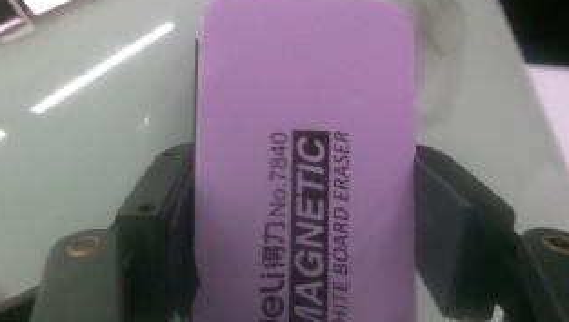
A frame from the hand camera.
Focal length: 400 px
Compare the depth of the spot at pixel 191,4 and the purple eraser at 308,182; which is closer to the camera? Answer: Of the spot at pixel 191,4 and the purple eraser at 308,182, the camera is closer to the purple eraser at 308,182.
For the log: distance between the spot at pixel 209,201 and the spot at pixel 495,20? In millimetres, please. Answer: The spot at pixel 209,201 and the spot at pixel 495,20 sit about 161 mm from each other.
Find the distance between the spot at pixel 31,255 and the camera. In millimetres, please. Answer: Seen from the camera, the spot at pixel 31,255 lies at a depth of 86 mm.
Is the separation between the spot at pixel 304,66 and the camera under 39 mm? Answer: No.
Is the spot at pixel 68,95 farther from the camera than the spot at pixel 495,20? Answer: No.
I'm checking: the spot at pixel 209,201 further than 40 mm from the camera? Answer: Yes.
Estimate the distance from the camera to the spot at pixel 519,191. In millimetres, please. Answer: The spot at pixel 519,191 sits 194 mm from the camera.
how far apart the purple eraser at 308,182 and the spot at pixel 191,4
In millimetres, please. Answer: The purple eraser at 308,182 and the spot at pixel 191,4 sit about 63 mm from each other.
